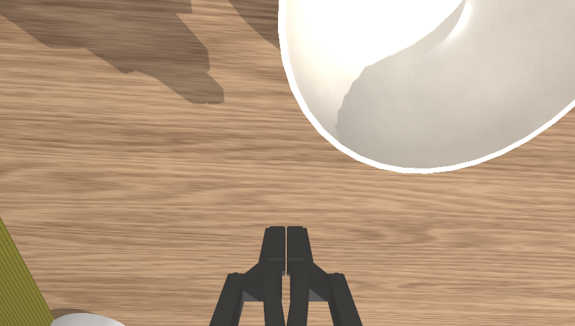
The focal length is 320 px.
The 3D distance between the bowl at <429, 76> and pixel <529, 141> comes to 10.0 cm.
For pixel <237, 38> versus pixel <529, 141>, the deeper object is pixel <529, 141>.
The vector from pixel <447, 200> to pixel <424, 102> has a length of 10.3 cm.
